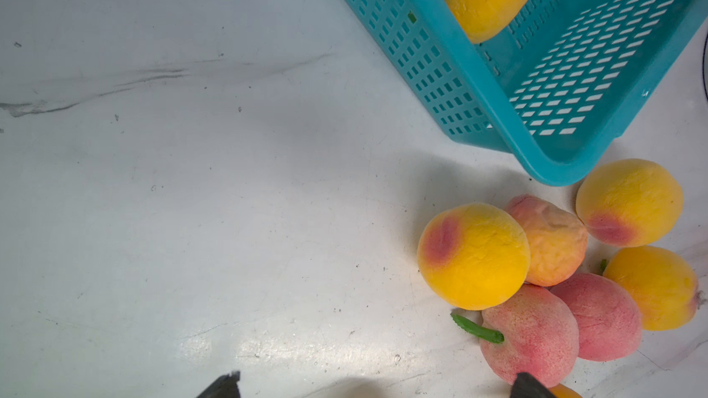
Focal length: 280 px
[request] In the camera's view, which way, right or left, should the pink peach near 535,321 be pushed to move it toward the gripper? Answer in JSON.
[reply] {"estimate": "left"}
[request] Quick one, camera's view: which side of the pink peach is farther from the gripper, right or left? Answer in JSON.
[reply] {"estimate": "right"}
[request] If the camera had to face away from the teal basket near 541,93, which way would it rotate, right or left? Answer in JSON.
[reply] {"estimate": "left"}
